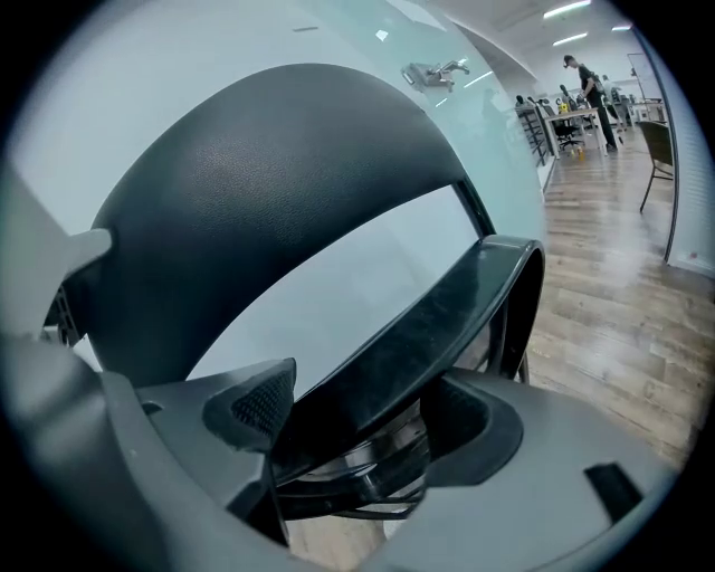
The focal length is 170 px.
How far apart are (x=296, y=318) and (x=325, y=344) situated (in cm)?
9.9

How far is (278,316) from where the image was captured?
35.7cm

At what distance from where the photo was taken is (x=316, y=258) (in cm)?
36.4

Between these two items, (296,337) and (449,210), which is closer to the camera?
(296,337)

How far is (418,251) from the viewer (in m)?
0.46

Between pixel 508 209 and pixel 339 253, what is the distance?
67.6 centimetres

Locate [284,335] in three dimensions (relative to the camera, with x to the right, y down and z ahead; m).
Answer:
(-0.173, 0.122, 0.368)

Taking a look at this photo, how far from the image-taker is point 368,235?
1.306 feet

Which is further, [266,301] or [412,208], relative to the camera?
[412,208]

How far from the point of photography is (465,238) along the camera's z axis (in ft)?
1.71

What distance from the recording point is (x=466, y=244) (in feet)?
1.73

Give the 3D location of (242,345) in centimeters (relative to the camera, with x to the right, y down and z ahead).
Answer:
(-26.8, 14.4, 33.5)

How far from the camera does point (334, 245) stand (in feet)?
1.22

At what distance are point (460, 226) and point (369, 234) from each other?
348mm

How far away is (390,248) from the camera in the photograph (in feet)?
1.40

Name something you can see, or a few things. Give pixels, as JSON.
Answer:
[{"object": "seat", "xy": [447, 313]}]

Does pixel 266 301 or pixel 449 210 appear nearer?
pixel 266 301

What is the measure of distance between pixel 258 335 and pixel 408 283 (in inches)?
15.86
